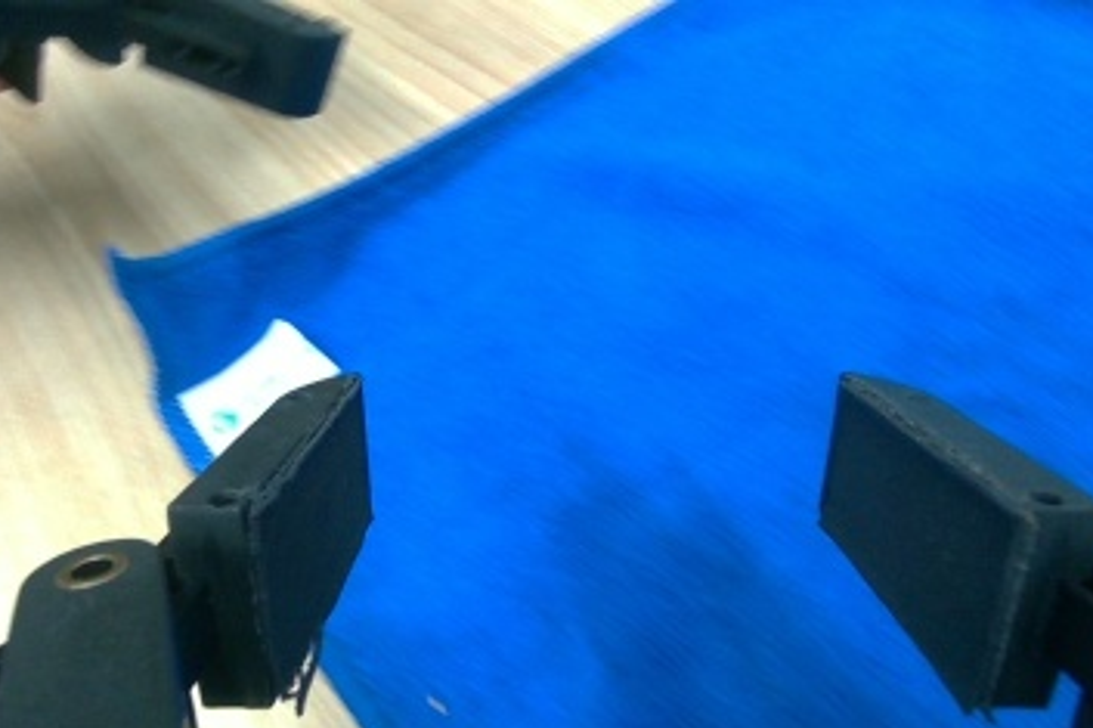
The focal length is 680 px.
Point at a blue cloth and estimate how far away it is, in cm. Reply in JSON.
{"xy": [812, 190], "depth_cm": 18.5}
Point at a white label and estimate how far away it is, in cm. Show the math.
Position in the image: (283, 364)
Edge pixels: (191, 425), (309, 344)
Span in the image = sqrt((309 - 191)^2 + (425 - 344)^2) = 143 px
Actual span ≈ 3.5 cm
Distance = focal length * actual span / span in the image = 680 * 3.5 / 143 = 16.6 cm
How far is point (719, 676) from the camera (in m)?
0.126
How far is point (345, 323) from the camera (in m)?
0.184
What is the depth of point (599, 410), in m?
0.158
